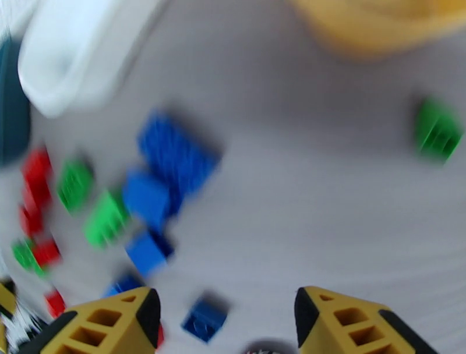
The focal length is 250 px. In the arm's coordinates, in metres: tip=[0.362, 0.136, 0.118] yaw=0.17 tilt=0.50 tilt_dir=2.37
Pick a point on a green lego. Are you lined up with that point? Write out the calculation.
Green lego: pixel (109, 218)
Where the gripper would land: (274, 233)
Gap right in the picture ≈ -0.131 m
Gap up in the picture ≈ 0.009 m
Picture right, in the arm's axes = (cos(yaw), sin(yaw)) = (cos(0.17), sin(0.17)) = (0.986, 0.169)
Picture up, in the arm's axes = (-sin(yaw), cos(yaw)) = (-0.169, 0.986)
Move = gap right × picture right + gap up × picture up = -0.131 × (0.986, 0.169) + 0.009 × (-0.169, 0.986) = (-0.131, -0.013) m
Goal = tip + move = (0.362, 0.136) + (-0.131, -0.013) = (0.231, 0.123) m
Length of the move = √((-0.131)² + (-0.013)²) = 0.132 m
Lined up (within 0.02 m)? 0.132 ≥ 0.02, so no
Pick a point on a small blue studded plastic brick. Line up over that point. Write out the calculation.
Small blue studded plastic brick: pixel (177, 159)
Where the gripper would land: (274, 233)
Gap right in the picture ≈ -0.065 m
Gap up in the picture ≈ 0.057 m
Picture right, in the arm's axes = (cos(yaw), sin(yaw)) = (cos(0.17), sin(0.17)) = (0.986, 0.169)
Picture up, in the arm's axes = (-sin(yaw), cos(yaw)) = (-0.169, 0.986)
Move = gap right × picture right + gap up × picture up = -0.065 × (0.986, 0.169) + 0.057 × (-0.169, 0.986) = (-0.074, 0.045) m
Goal = tip + move = (0.362, 0.136) + (-0.074, 0.045) = (0.288, 0.181) m
Length of the move = √((-0.074)² + 0.045²) = 0.087 m
Lined up already (within 0.02 m)? 0.087 ≥ 0.02, so no
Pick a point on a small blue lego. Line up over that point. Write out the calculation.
Small blue lego: pixel (204, 319)
Where the gripper would land: (274, 233)
Gap right in the picture ≈ -0.053 m
Gap up in the picture ≈ -0.081 m
Picture right, in the arm's axes = (cos(yaw), sin(yaw)) = (cos(0.17), sin(0.17)) = (0.986, 0.169)
Picture up, in the arm's axes = (-sin(yaw), cos(yaw)) = (-0.169, 0.986)
Move = gap right × picture right + gap up × picture up = -0.053 × (0.986, 0.169) + (-0.081) × (-0.169, 0.986) = (-0.039, -0.089) m
Goal = tip + move = (0.362, 0.136) + (-0.039, -0.089) = (0.323, 0.047) m
Length of the move = √((-0.039)² + (-0.089)²) = 0.097 m
Lined up already (within 0.02 m)? 0.097 ≥ 0.02, so no
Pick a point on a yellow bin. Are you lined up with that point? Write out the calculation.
Yellow bin: pixel (360, 28)
Where the gripper would land: (274, 233)
Gap right in the picture ≈ 0.075 m
Gap up in the picture ≈ 0.158 m
Picture right, in the arm's axes = (cos(yaw), sin(yaw)) = (cos(0.17), sin(0.17)) = (0.986, 0.169)
Picture up, in the arm's axes = (-sin(yaw), cos(yaw)) = (-0.169, 0.986)
Move = gap right × picture right + gap up × picture up = 0.075 × (0.986, 0.169) + 0.158 × (-0.169, 0.986) = (0.047, 0.168) m
Goal = tip + move = (0.362, 0.136) + (0.047, 0.168) = (0.409, 0.304) m
Length of the move = √(0.047² + 0.168²) = 0.174 m
Lined up (within 0.02 m)? 0.174 ≥ 0.02, so no
